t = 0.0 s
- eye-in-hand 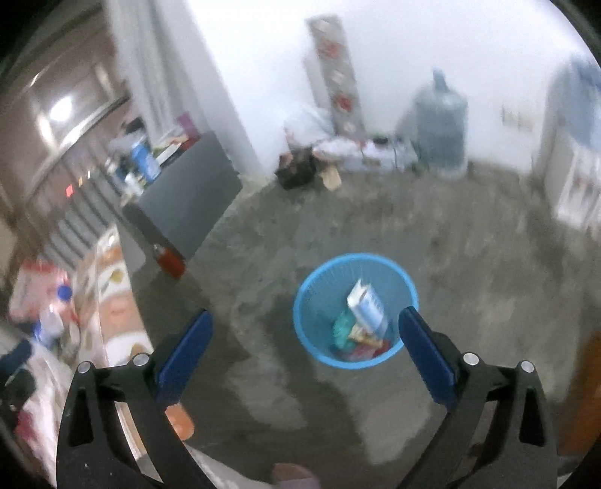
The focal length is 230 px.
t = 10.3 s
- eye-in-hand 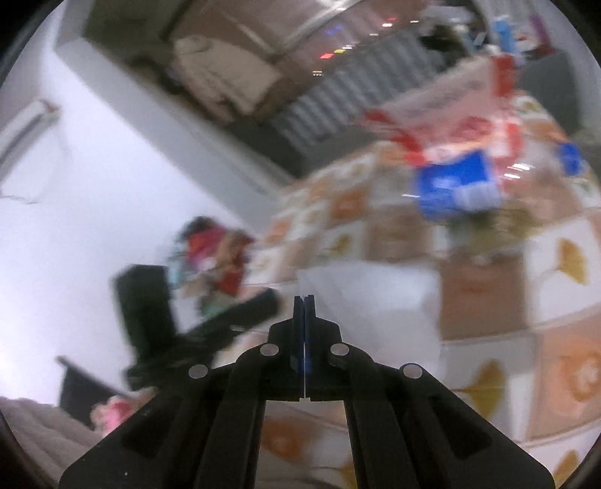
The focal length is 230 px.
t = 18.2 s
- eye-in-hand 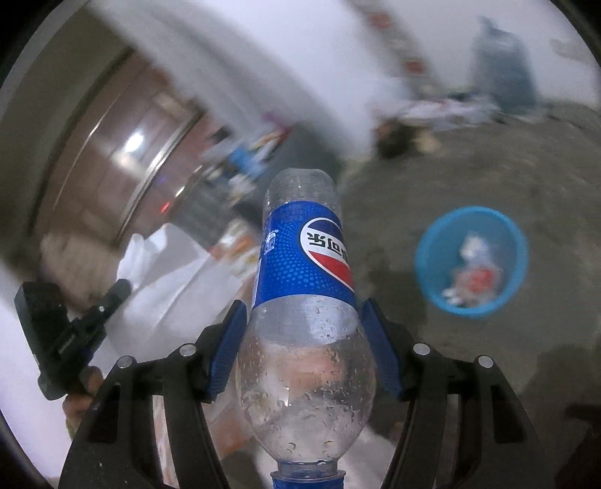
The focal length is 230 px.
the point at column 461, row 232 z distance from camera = 48.4 centimeters
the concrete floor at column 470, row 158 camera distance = 72.4 centimeters
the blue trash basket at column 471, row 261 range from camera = 46.0 centimeters
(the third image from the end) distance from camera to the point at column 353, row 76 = 92.8 centimeters
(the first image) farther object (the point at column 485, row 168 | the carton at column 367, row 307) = the point at column 485, row 168
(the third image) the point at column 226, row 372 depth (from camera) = 8.0 centimeters
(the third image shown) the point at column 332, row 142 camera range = 127.0 centimeters
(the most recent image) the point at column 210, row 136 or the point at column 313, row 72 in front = the point at column 313, row 72
